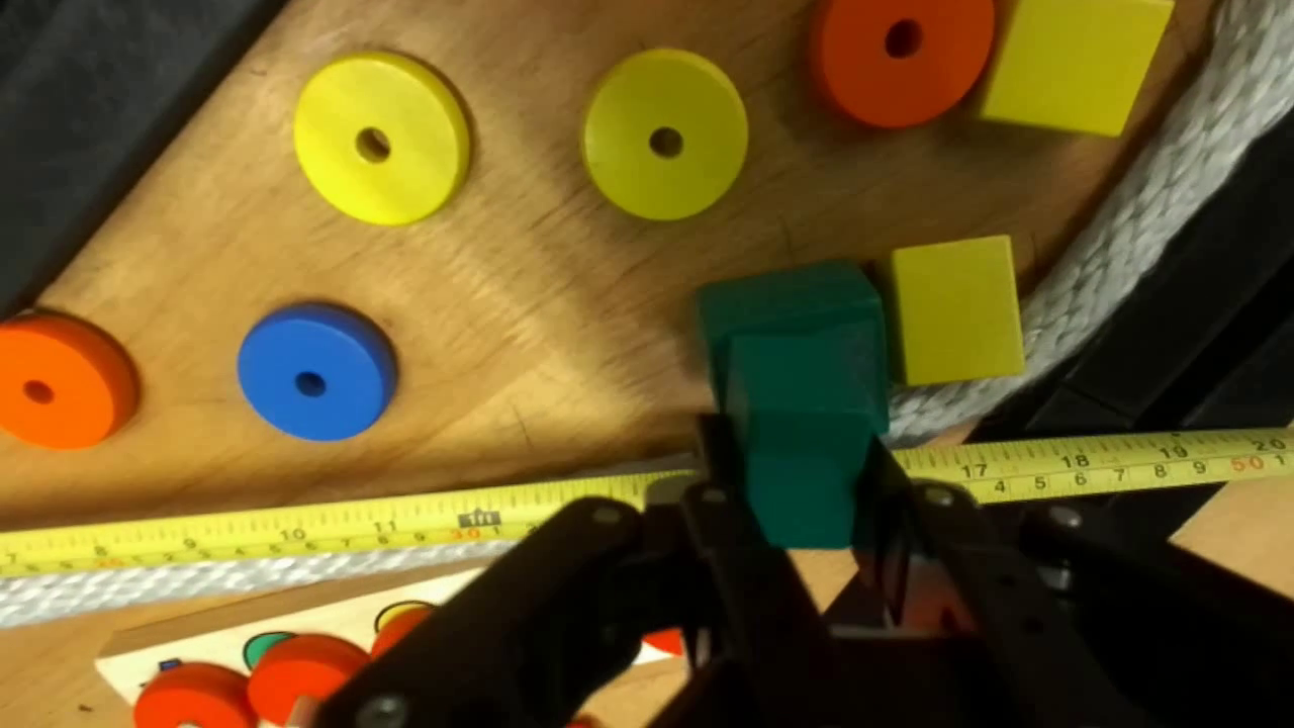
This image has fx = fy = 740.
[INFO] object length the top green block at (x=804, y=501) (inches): 1.7
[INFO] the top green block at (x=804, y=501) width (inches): 1.0
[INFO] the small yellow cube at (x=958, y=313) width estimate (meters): 0.028
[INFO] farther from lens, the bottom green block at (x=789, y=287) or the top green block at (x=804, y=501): bottom green block
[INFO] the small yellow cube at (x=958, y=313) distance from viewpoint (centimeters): 17.1
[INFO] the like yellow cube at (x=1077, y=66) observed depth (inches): 6.2
